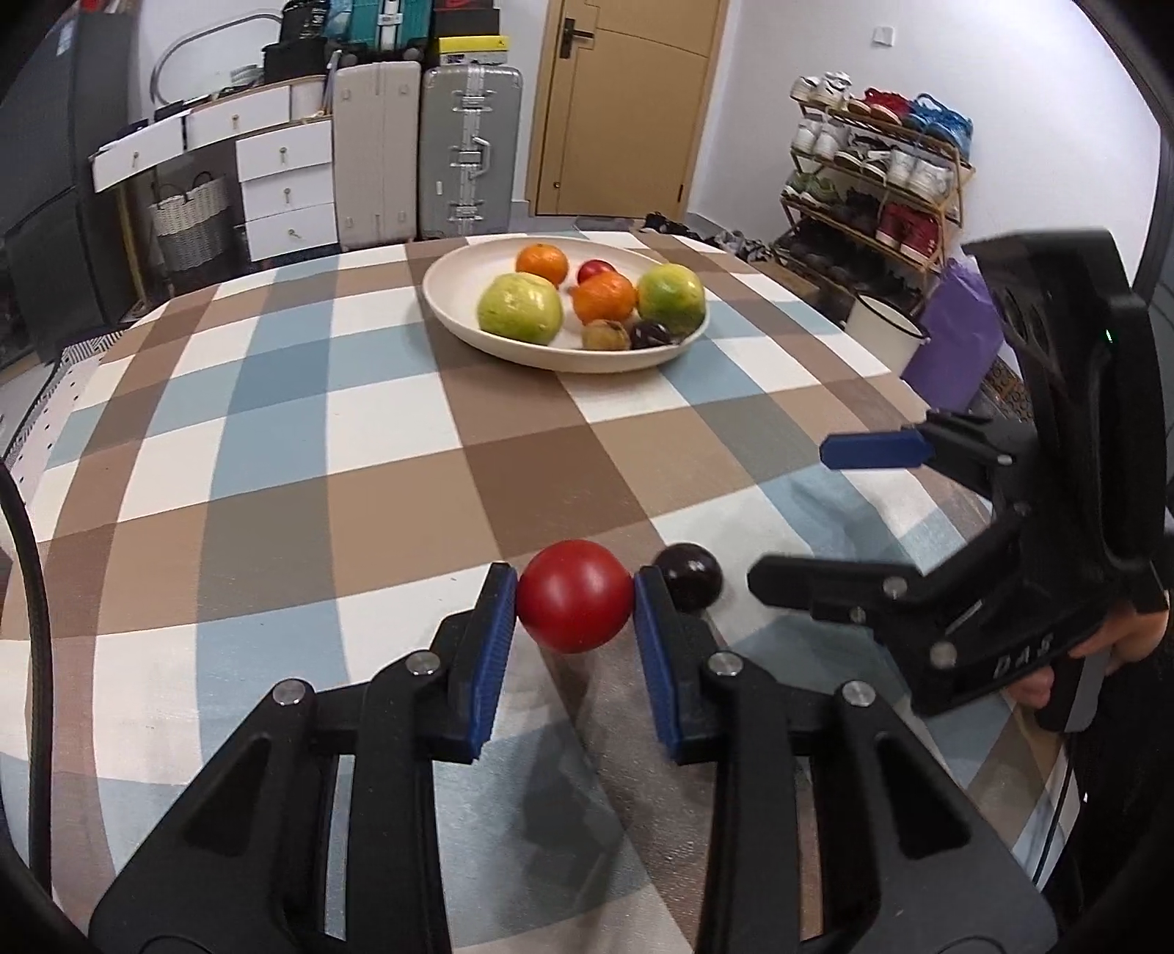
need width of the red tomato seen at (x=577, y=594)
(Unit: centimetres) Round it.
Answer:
About 3 cm.
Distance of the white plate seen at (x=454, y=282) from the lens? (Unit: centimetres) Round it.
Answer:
About 31 cm.
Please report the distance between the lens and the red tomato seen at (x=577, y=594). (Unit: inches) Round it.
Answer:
About 4 in.
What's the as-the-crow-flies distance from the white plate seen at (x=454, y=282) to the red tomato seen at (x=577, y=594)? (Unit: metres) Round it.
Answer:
About 0.27 m.
